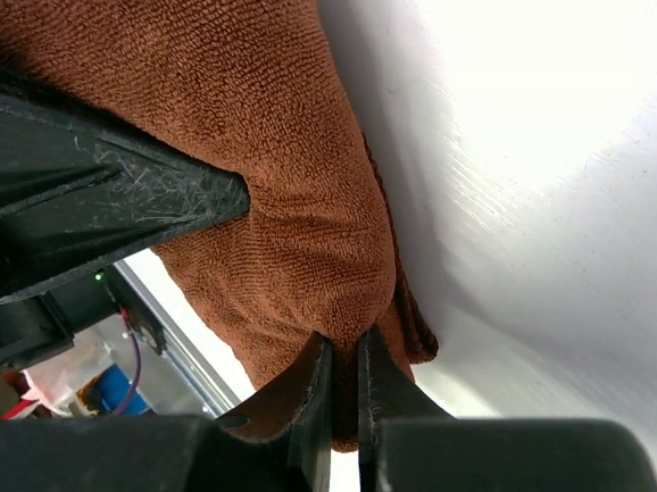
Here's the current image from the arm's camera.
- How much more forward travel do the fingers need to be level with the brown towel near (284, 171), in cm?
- About 1.5cm
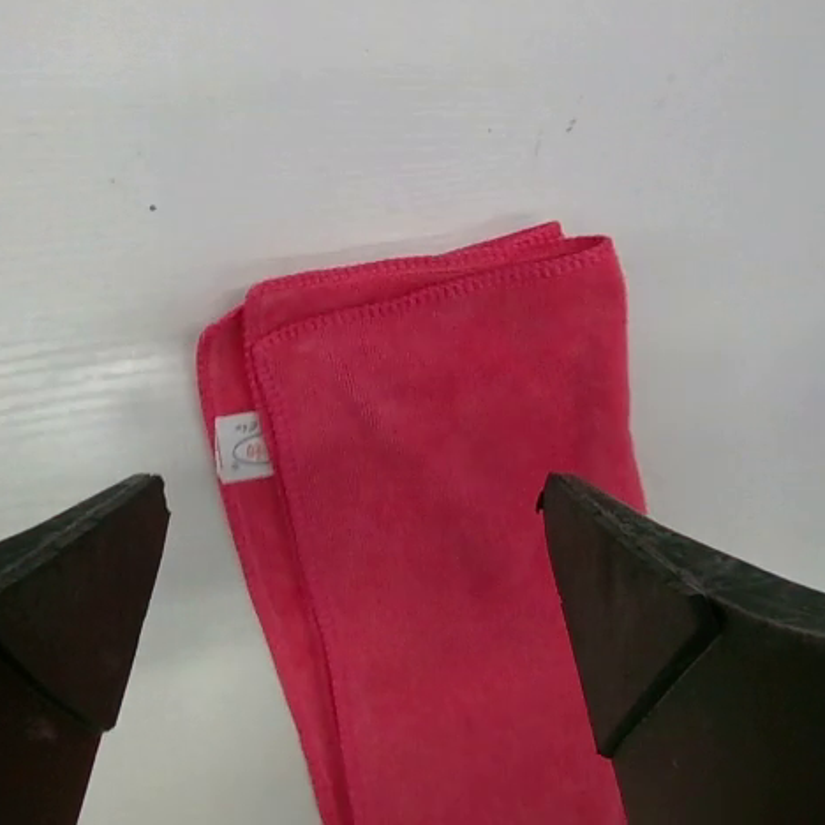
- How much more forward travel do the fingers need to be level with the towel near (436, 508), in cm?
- About 5.8cm
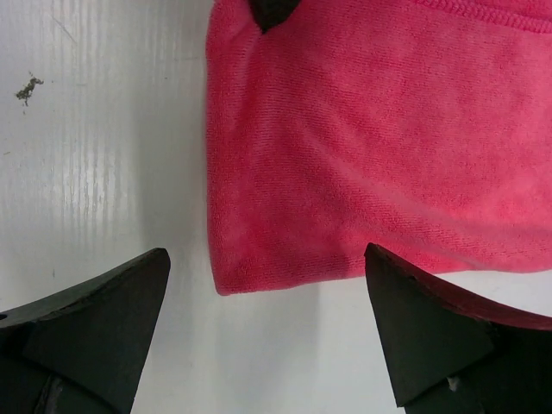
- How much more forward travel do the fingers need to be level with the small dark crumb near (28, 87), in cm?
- About 4.9cm
